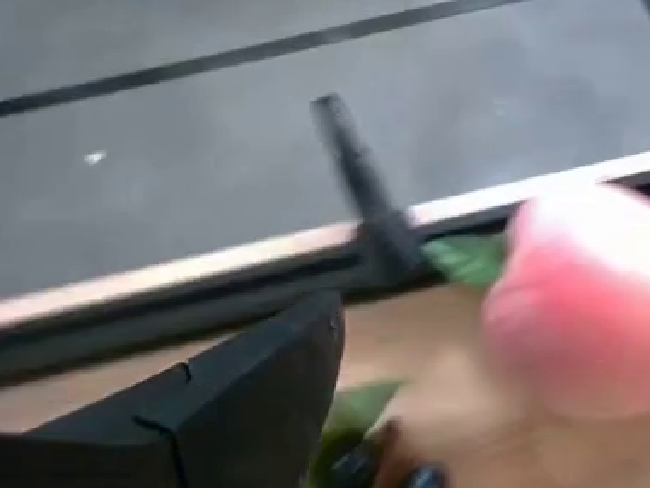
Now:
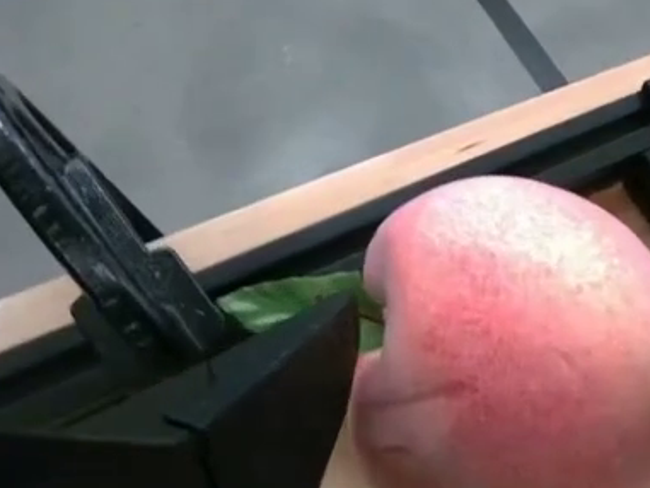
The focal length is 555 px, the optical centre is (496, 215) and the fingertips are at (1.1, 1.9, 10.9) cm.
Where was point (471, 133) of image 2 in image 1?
[610, 167]
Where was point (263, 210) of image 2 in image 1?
[463, 199]
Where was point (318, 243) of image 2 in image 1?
[492, 219]
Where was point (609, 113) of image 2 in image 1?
out of view
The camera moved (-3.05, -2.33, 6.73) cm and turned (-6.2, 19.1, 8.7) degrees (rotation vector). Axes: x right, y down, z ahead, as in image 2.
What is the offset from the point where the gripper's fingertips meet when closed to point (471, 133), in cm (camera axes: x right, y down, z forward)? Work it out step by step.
In image 1: (610, 167)
Lens distortion: small
Without the rotation = (610, 167) rotated by (6.2, -19.1, -8.7) degrees = (411, 103)
Disparity in x = 411 - 471 = -60 px
Pixels from centre = 411 - 496 = -85 px
Depth = (focal length * move right - pixels from centre * move ahead) / disparity = (555 * (-3.05) - (-85) * 6.73) / (-60) = (-1692.75 - (-572.05)) / (-60) = -1120.7 / (-60) = 18.7 cm
Right of the camera = (x - centre x) * depth / focal length = (471 - 496) * 18.7 / 555 = -0.8 cm
Down from the camera = (y - centre y) * depth / focal length = (133 - 215) * 18.7 / 555 = -2.8 cm
Offset = (right, down, depth) - fingertips = (-0.8, -2.8, 18.7) - (1.1, 1.9, 10.9) = (-1.9, -4.7, 7.8) cm
If I closed now, would that point be between the fingertips? no
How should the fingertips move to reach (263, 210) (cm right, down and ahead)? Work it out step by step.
In image 1: (463, 199)
Lens distortion: small
Without the rotation = (463, 199) rotated by (6.2, -19.1, -8.7) degrees = (258, 155)
Disparity in y = 155 - 210 = -55 px
Pixels from centre = 155 - 215 = -60 px
Depth = (focal length * move down - pixels from centre * move ahead) / disparity = (555 * (-2.33) - (-60) * 6.73) / (-55) = (-1293.15 - (-403.8)) / (-55) = -889.35 / (-55) = 16.2 cm
Right of the camera = (x - centre x) * depth / focal length = (263 - 496) * 16.2 / 555 = -6.8 cm
Down from the camera = (y - centre y) * depth / focal length = (210 - 215) * 16.2 / 555 = -0.1 cm
Offset = (right, down, depth) - fingertips = (-6.8, -0.1, 16.2) - (1.1, 1.9, 10.9) = (-7.9, -2.0, 5.3) cm
If I closed now, would that point be between the fingertips? no
